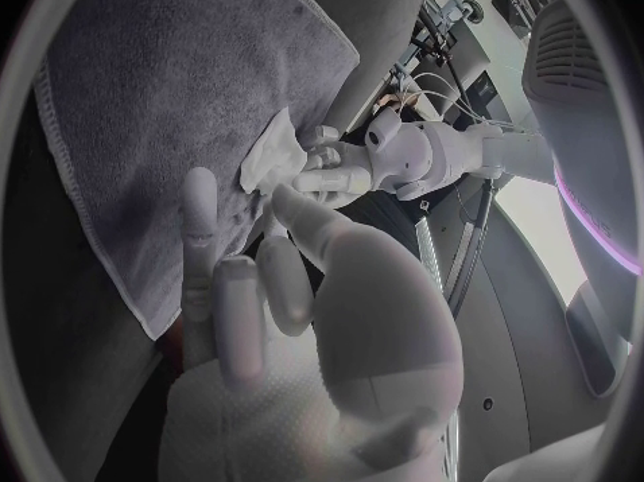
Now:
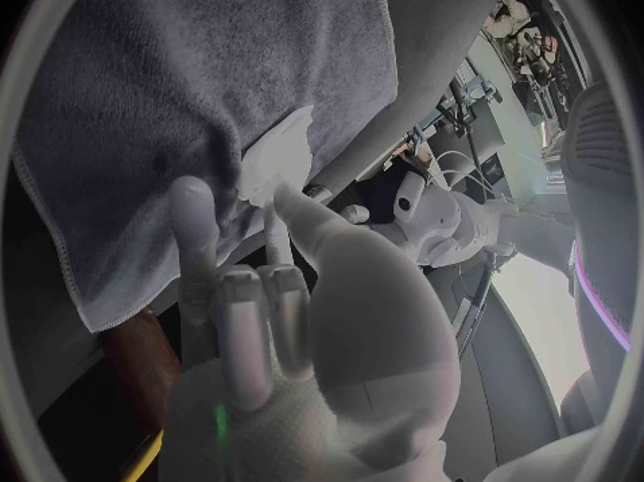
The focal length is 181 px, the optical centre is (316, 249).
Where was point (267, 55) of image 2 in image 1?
[249, 98]
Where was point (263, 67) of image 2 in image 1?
[248, 106]
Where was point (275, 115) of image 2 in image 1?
[262, 126]
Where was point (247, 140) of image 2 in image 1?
[245, 152]
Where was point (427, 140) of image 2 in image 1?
[411, 74]
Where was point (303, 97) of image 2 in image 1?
[279, 105]
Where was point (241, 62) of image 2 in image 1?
[235, 111]
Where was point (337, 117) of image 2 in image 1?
[310, 101]
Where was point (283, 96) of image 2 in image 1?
[265, 113]
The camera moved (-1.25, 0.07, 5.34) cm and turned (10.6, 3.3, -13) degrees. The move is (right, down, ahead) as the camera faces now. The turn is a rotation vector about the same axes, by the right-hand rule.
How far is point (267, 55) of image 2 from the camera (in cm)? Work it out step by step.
Same point in image 1: (249, 98)
Lens distortion: too large to triangulate
Depth by eye ~ 6.7 cm
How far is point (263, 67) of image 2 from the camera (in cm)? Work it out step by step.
Same point in image 1: (248, 106)
Lens distortion: too large to triangulate
Depth by eye ~ 7.2 cm
